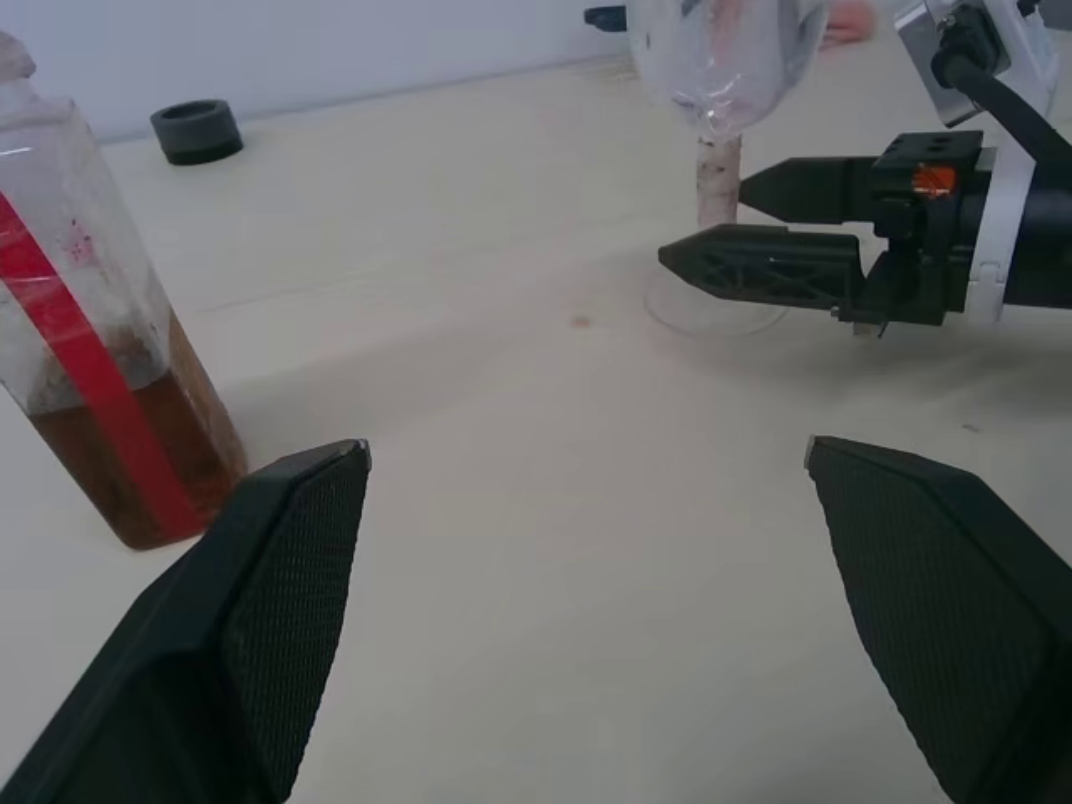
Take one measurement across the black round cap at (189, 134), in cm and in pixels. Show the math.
Physical size ~ 6.0 cm
Opposite edges: (162, 144), (233, 120)
Apparent size = sqrt((233 - 162)**2 + (144 - 120)**2) = 75 px
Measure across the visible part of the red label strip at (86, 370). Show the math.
Physical size ~ 1.2 cm
Opposite edges: (72, 380), (109, 356)
Apparent size = sqrt((109 - 72)**2 + (380 - 356)**2) = 44 px
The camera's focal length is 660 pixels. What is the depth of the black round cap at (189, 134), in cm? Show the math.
Depth = focal length * physical size / apparent size = 660 * 6.0 / 75 = 52.8 cm
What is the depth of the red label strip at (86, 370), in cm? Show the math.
Depth = focal length * physical size / apparent size = 660 * 1.2 / 44 = 18.0 cm
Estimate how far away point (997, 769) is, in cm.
6.3
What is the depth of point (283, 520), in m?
0.070
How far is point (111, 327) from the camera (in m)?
0.185
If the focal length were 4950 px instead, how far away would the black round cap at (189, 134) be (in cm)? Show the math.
Depth = focal length * physical size / apparent size = 4950 * 6.0 / 75 = 396.0 cm
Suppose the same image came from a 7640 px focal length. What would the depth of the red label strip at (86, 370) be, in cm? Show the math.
Depth = focal length * physical size / apparent size = 7640 * 1.2 / 44 = 208.4 cm
